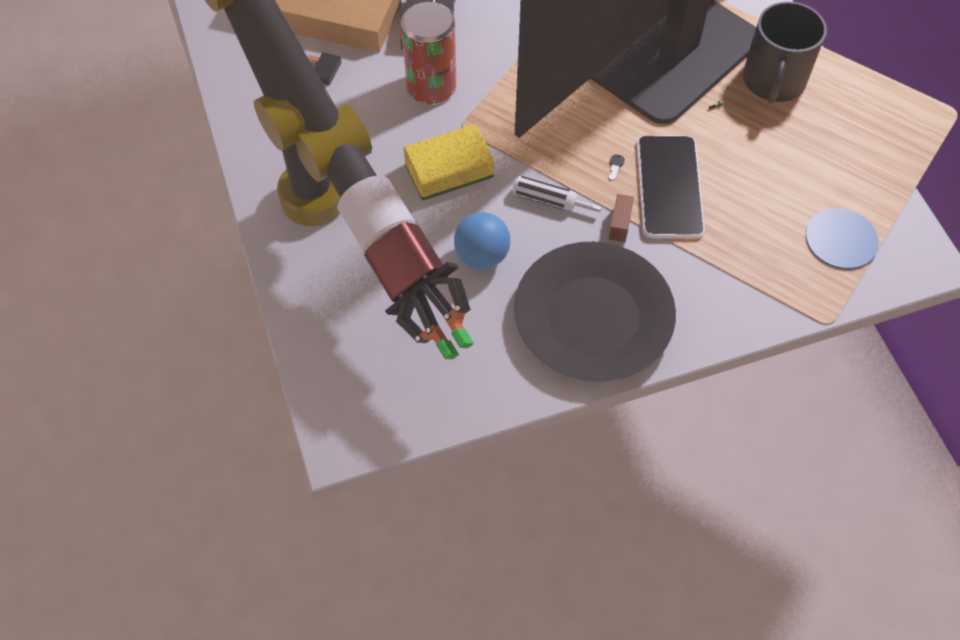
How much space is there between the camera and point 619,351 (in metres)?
1.255

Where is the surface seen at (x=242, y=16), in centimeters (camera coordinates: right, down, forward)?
(-24.4, -31.2, 113.9)

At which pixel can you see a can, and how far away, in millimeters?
[429, 52], 1351 millimeters

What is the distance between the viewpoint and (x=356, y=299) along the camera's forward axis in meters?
1.294

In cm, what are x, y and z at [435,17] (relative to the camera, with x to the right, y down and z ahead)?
(-5.4, -36.8, 134.9)

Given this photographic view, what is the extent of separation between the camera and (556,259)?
1.303 m

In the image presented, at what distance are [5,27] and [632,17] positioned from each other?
5.956ft

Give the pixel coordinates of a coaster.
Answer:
(842,238)

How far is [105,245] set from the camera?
2.272m

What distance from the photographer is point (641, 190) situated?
136.0 centimetres

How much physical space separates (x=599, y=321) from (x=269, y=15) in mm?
493

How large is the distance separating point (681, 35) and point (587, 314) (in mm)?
398

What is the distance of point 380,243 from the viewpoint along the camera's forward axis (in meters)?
1.175

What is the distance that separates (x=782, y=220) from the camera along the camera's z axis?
4.421ft

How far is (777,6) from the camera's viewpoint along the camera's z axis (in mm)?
1401

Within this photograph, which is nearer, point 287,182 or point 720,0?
point 287,182

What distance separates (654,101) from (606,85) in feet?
0.217

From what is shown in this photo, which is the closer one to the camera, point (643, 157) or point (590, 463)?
point (643, 157)

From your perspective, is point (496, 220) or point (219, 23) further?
point (219, 23)
